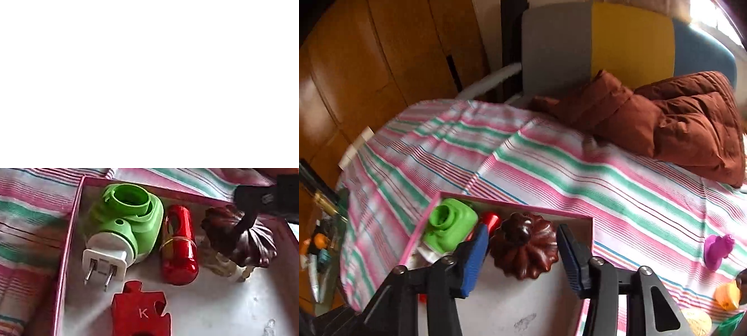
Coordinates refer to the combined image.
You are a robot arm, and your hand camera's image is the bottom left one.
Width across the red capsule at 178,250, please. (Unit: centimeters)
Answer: 2.4 centimeters
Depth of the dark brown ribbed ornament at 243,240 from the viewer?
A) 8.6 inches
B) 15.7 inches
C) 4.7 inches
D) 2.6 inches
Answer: A)
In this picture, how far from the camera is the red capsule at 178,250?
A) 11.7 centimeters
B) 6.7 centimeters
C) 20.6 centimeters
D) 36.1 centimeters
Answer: C)
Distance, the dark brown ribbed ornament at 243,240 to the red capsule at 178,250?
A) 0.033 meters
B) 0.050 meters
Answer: B)
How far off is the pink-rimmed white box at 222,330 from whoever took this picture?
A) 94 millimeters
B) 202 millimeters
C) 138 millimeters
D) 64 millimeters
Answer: B)
